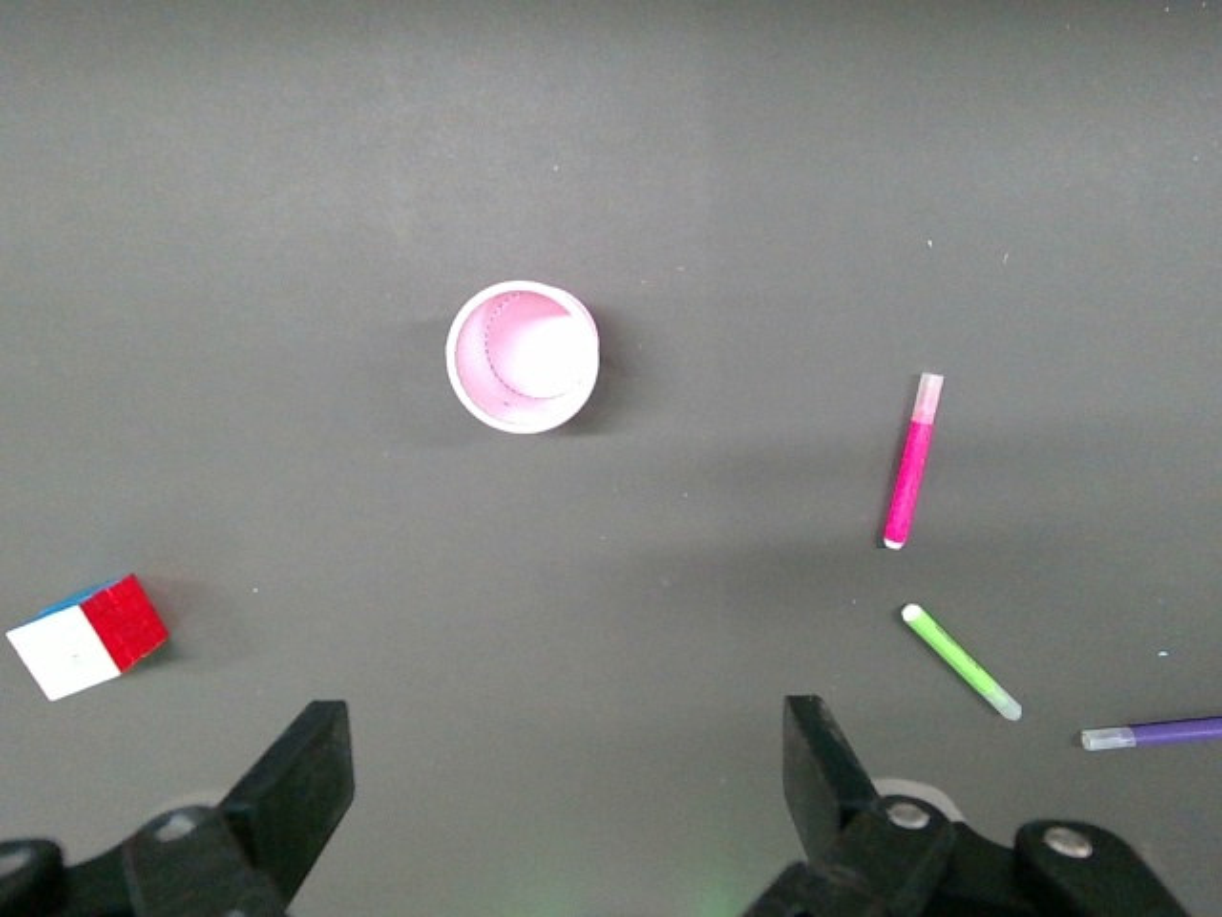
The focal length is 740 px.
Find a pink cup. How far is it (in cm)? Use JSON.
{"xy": [524, 335], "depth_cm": 52.3}
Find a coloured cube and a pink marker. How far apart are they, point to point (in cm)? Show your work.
Coloured cube: pixel (104, 629), depth ≈ 53.8 cm
Pink marker: pixel (919, 444), depth ≈ 53.6 cm
Offset in the image plane ≈ 61.1 cm
Depth offset = 53.8 - 53.6 = 0.2 cm
Total distance = √(offset in the image plane² + depth offset²) = √(61.1² + 0.2²) = 61.1 cm
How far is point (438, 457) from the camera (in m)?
0.553
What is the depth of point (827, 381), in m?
0.535
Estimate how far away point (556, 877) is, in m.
0.645
